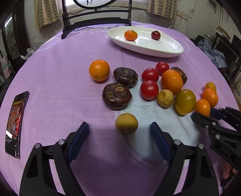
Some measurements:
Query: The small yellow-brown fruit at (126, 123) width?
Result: ~27 mm
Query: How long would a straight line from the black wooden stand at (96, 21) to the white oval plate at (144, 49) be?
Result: ~382 mm
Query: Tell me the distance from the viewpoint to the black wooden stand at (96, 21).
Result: ~345 mm
